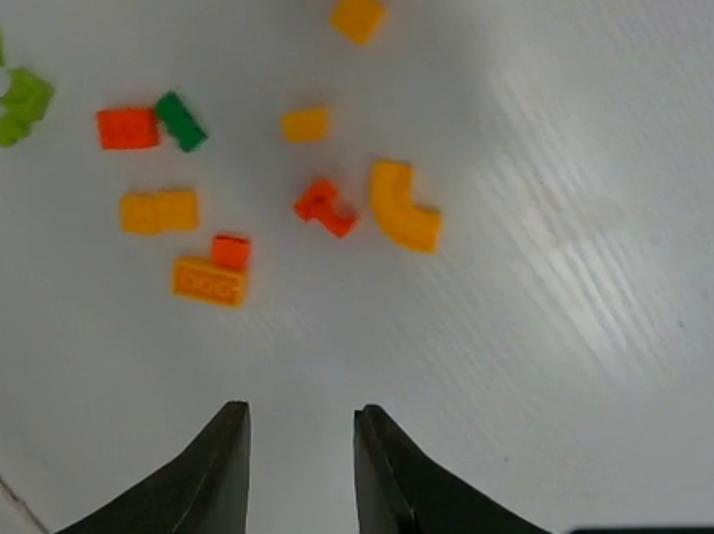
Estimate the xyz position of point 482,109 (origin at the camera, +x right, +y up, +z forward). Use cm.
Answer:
(4.8, 6.0, 26.7)

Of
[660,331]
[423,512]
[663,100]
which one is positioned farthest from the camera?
[660,331]

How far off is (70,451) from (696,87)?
32.5 centimetres

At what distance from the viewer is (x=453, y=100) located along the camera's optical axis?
267 millimetres

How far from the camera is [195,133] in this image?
27.5 centimetres

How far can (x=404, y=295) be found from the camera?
290 mm

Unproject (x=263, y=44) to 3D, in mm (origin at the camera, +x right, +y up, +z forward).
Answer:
(-37, 88, 269)

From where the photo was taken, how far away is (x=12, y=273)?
30.7 cm

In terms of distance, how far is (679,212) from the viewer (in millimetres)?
269

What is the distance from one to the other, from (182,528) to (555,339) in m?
0.235

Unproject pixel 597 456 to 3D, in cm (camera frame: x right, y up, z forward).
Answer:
(10.7, -8.5, 29.9)

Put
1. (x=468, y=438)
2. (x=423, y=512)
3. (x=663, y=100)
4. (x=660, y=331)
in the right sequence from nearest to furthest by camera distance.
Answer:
(x=423, y=512) < (x=663, y=100) < (x=660, y=331) < (x=468, y=438)

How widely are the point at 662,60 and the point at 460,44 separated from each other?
0.073m

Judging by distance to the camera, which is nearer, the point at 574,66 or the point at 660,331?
the point at 574,66

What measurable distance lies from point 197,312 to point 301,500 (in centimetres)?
10.7

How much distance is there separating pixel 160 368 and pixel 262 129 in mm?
123

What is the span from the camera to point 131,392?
1.040 ft

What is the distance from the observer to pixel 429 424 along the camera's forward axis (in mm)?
304

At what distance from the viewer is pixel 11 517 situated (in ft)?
1.123

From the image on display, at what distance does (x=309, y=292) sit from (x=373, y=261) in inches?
1.25

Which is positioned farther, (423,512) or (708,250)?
(708,250)

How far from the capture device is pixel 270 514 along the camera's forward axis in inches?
12.86
